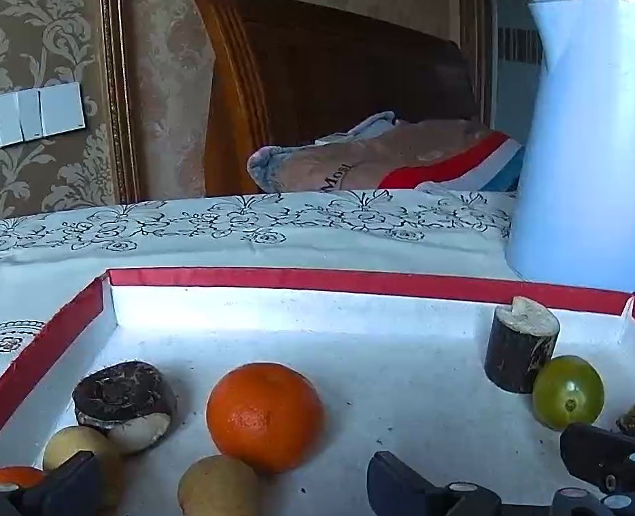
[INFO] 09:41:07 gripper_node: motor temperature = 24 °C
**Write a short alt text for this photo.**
Fruit and cut pieces of produce sit in a red-rimmed white box near a black gripper, with a wooden headboard behind.

**Point (343, 196) — depth (mm)? Reply in plain English.**
The camera is 546 mm from point (343, 196).

**How far from the camera would you say point (250, 263) is (mm)? Reply in plain English.**
The camera is 367 mm from point (250, 263).

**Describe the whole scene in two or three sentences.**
A shallow white box with a red rim holds an orange citrus fruit, a small round green fruit, some round tan items and dark-skinned cut pieces, with black gripper parts at the bottom edge. Behind it is a white cloth with a dark floral pattern, and a tall pale container stands on the right. In the background are a dark wooden headboard, a colorful bundle of fabric and patterned wallpaper.

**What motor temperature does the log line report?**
24 °C

**Please tell me the depth of the longan at (220, 501) as seen from the camera. I need it in mm. Reply in plain English.**
I'd estimate 138 mm.

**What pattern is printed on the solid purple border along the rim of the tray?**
The rim is red, not purple, and plain.

